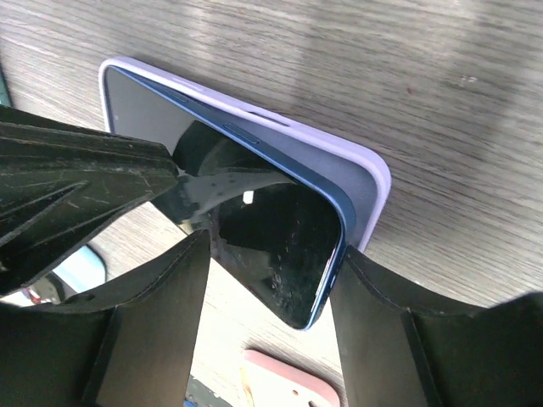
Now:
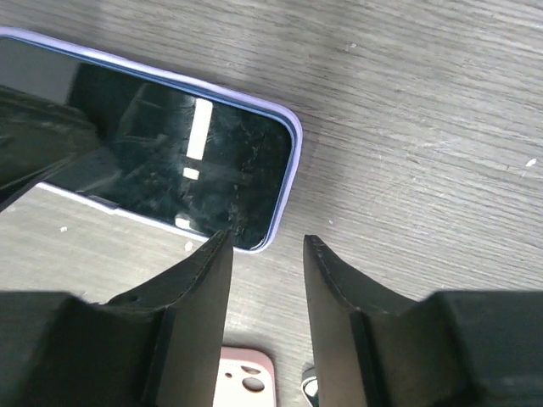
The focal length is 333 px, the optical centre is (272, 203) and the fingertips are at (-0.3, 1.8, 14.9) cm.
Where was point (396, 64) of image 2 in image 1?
[539, 106]
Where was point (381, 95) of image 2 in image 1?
[506, 146]
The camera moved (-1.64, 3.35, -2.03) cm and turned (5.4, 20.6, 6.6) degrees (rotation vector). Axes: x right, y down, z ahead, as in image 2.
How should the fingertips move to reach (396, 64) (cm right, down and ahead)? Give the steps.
Same point in image 1: (539, 106)
Lens distortion: small
Corrected for the turn = (539, 106) rotated by (-5.4, -20.6, -6.6) degrees = (370, 135)
Shift in y = 135 - 64 = 71 px
Pixels from centre = 135 - 203 = -68 px
Depth = (focal length * move down - pixels from centre * move ahead) / shift = (333 * 3.35 - (-68) * (-2.03)) / 71 = (1115.55 - 138.04) / 71 = 977.51 / 71 = 13.8 cm
Right of the camera = (x - centre x) * depth / focal length = (396 - 272) * 13.8 / 333 = 5.1 cm
Down from the camera = (y - centre y) * depth / focal length = (64 - 203) * 13.8 / 333 = -5.8 cm
Offset = (right, down, depth) - fingertips = (5.1, -5.8, 13.8) - (-0.3, 1.8, 14.9) = (5.4, -7.6, -1.1) cm
Between the fingers? no
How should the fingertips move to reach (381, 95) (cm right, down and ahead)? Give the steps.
Same point in image 1: (506, 146)
Lens distortion: small
Corrected for the turn = (506, 146) rotated by (-5.4, -20.6, -6.6) degrees = (352, 168)
Shift in y = 168 - 95 = 73 px
Pixels from centre = 168 - 203 = -35 px
Depth = (focal length * move down - pixels from centre * move ahead) / shift = (333 * 3.35 - (-35) * (-2.03)) / 73 = (1115.55 - 71.05) / 73 = 1044.5 / 73 = 14.3 cm
Right of the camera = (x - centre x) * depth / focal length = (381 - 272) * 14.3 / 333 = 4.7 cm
Down from the camera = (y - centre y) * depth / focal length = (95 - 203) * 14.3 / 333 = -4.6 cm
Offset = (right, down, depth) - fingertips = (4.7, -4.6, 14.3) - (-0.3, 1.8, 14.9) = (5.0, -6.4, -0.6) cm
Between the fingers? no
